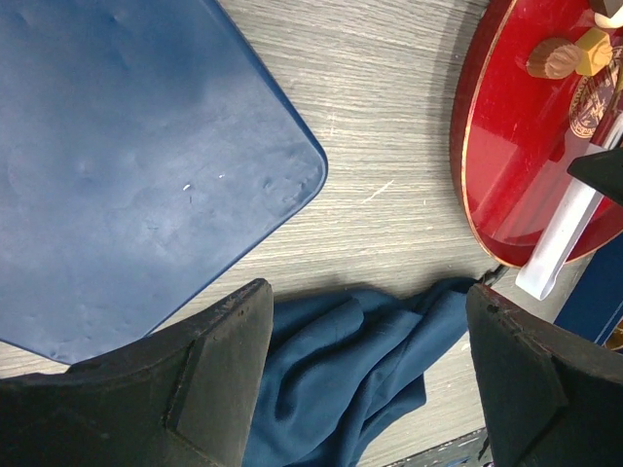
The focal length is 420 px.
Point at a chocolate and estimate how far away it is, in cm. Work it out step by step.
Position in the image: (554, 60)
Opposite edges: (531, 55), (580, 61)
Apparent span = √((580 - 531)² + (61 - 55)²) = 49 px
True span ≈ 3.3 cm
Depth = focal length × true span / apparent span = 420 × 3.3 / 49 = 28.3 cm
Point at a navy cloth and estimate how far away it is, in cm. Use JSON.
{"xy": [358, 340], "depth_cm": 30.2}
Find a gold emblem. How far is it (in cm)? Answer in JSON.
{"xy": [597, 87], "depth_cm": 31.3}
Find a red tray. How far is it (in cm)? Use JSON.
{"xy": [525, 117], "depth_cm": 29.9}
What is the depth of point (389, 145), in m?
0.262
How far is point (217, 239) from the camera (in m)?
0.230
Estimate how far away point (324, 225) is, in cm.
27.1
